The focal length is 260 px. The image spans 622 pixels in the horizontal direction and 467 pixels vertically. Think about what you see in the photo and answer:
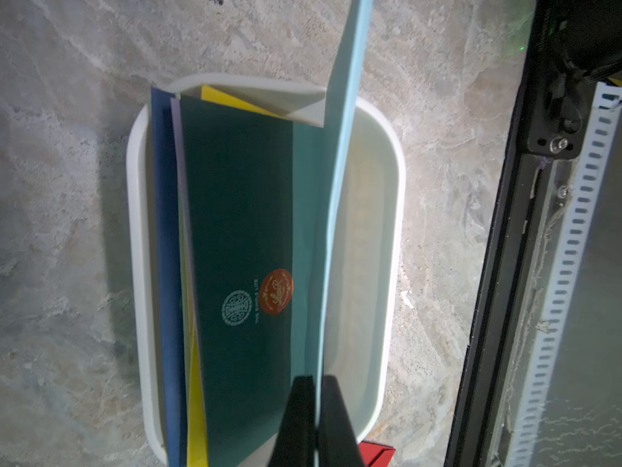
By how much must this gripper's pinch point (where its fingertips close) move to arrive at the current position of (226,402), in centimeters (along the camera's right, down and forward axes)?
(-5.5, 5.0, 7.3)

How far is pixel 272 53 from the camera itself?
0.20m

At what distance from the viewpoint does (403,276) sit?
257 mm

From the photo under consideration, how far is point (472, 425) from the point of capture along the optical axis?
0.31 m

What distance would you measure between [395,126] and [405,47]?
0.06 meters

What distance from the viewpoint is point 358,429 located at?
19.9cm

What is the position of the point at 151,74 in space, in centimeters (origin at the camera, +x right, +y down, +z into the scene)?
(-11.6, -10.8, 19.3)

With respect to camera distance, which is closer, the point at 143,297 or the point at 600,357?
the point at 143,297

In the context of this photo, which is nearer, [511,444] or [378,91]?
[378,91]

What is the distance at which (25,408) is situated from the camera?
0.21m

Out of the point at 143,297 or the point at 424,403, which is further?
the point at 424,403

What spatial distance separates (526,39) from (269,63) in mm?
238

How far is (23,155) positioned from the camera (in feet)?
0.61

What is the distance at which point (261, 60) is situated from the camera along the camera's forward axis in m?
0.20

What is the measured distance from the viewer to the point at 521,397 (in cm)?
31.0

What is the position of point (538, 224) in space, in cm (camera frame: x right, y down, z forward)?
(24.2, -0.9, 27.5)

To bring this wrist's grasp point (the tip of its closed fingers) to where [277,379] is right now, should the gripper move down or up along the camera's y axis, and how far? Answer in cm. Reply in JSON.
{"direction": "down", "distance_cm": 4.9}

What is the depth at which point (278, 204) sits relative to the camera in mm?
173

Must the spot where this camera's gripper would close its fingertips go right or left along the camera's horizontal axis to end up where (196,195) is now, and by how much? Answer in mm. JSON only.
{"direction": "left", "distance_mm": 62}

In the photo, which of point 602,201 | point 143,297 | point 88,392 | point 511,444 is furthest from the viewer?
point 511,444

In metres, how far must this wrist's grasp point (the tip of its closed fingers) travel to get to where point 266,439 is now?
0.14

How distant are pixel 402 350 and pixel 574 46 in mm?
306

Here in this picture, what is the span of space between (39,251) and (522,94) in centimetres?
43.2

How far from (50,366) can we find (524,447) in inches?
20.46

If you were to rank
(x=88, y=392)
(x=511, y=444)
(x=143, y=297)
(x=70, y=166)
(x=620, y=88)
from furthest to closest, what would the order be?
1. (x=511, y=444)
2. (x=620, y=88)
3. (x=88, y=392)
4. (x=70, y=166)
5. (x=143, y=297)

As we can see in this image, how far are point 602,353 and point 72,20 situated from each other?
62.1 cm

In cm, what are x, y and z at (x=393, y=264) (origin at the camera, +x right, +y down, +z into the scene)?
(5.6, 2.0, 17.8)
